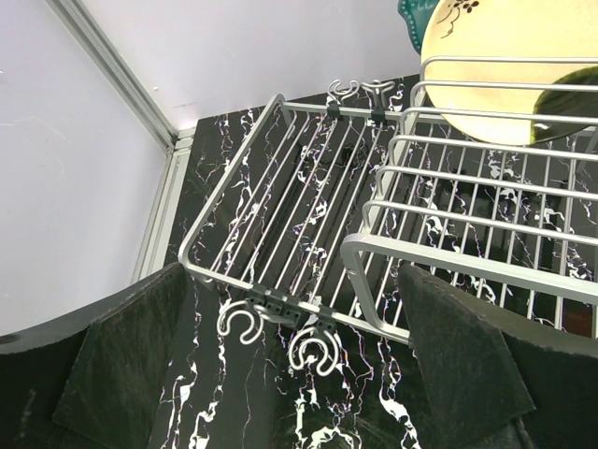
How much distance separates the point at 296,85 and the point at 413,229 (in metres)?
0.351

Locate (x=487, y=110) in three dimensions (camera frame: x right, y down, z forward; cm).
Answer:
(16.2, -10.1, 31.3)

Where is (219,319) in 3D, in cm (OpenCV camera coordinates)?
(-10.6, 11.9, 47.4)

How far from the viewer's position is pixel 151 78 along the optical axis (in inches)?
25.26

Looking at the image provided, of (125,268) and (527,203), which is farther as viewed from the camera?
(125,268)

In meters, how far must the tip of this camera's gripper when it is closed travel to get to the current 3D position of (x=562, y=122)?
0.256

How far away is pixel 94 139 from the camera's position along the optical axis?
56.1cm

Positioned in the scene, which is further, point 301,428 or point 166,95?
point 166,95

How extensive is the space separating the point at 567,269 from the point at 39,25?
724mm

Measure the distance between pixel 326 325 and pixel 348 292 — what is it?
0.055 metres

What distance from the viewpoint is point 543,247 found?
0.419 meters

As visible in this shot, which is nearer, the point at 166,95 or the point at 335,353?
the point at 335,353

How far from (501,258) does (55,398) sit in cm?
45.7

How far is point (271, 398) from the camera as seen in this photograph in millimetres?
406

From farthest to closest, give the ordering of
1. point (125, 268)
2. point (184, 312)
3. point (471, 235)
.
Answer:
1. point (125, 268)
2. point (184, 312)
3. point (471, 235)

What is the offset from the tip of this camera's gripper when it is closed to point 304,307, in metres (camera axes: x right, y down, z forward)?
(0.006, 0.066, 0.244)

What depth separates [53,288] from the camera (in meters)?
0.468

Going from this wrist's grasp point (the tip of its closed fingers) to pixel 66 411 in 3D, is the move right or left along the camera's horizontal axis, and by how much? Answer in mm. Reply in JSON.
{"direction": "left", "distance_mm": 44}

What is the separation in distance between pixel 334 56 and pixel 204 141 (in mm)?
278

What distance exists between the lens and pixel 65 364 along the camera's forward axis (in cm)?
7.0

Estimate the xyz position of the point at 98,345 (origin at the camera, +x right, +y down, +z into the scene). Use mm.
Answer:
(-46, 27, 82)

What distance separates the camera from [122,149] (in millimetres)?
624

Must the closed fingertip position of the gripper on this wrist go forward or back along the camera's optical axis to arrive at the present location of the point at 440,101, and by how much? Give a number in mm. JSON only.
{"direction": "forward", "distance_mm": 169}

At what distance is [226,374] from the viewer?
43.4cm

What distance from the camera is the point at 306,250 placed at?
499mm

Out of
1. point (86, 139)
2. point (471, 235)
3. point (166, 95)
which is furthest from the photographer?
point (166, 95)

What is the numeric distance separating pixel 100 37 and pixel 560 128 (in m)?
0.630
